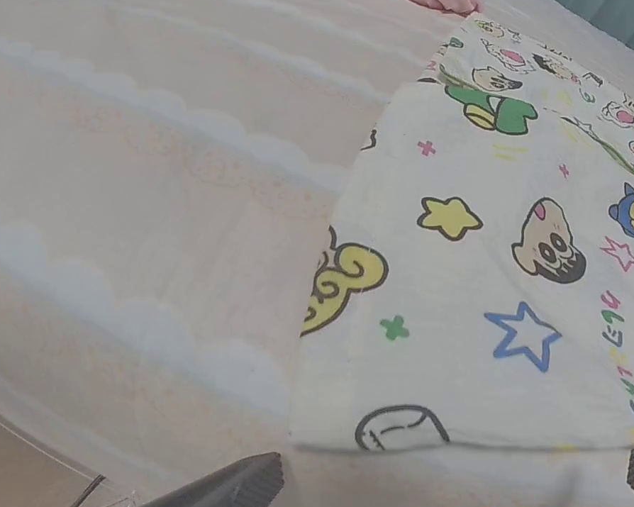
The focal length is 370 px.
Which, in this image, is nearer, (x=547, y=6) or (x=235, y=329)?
(x=235, y=329)

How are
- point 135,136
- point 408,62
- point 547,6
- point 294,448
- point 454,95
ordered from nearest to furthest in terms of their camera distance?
point 294,448 → point 135,136 → point 454,95 → point 408,62 → point 547,6

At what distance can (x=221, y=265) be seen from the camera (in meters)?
0.113

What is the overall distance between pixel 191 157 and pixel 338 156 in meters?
0.055

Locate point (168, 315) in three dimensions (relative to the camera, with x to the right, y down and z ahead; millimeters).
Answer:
(-43, 17, 107)

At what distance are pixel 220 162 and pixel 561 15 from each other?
99.7 centimetres

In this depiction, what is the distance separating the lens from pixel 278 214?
125 millimetres

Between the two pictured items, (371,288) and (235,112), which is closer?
(371,288)

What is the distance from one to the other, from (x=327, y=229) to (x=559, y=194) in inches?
4.32

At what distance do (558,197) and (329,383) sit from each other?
0.430 feet

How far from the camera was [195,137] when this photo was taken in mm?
142

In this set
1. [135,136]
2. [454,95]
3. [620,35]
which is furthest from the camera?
[620,35]

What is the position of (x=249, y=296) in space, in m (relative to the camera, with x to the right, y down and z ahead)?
(-0.019, 0.012, 0.109)

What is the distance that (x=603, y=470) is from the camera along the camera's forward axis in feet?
0.286

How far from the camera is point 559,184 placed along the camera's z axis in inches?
5.78

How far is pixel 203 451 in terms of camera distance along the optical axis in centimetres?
11.1

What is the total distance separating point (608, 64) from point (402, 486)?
74.7cm

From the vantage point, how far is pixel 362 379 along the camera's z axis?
0.326ft

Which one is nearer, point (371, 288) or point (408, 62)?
point (371, 288)

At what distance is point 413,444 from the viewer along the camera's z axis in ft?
0.307

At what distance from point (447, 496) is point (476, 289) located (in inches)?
2.69

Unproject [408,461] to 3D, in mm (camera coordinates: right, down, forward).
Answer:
(23, 60, 94)

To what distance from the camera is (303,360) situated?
4.00 inches
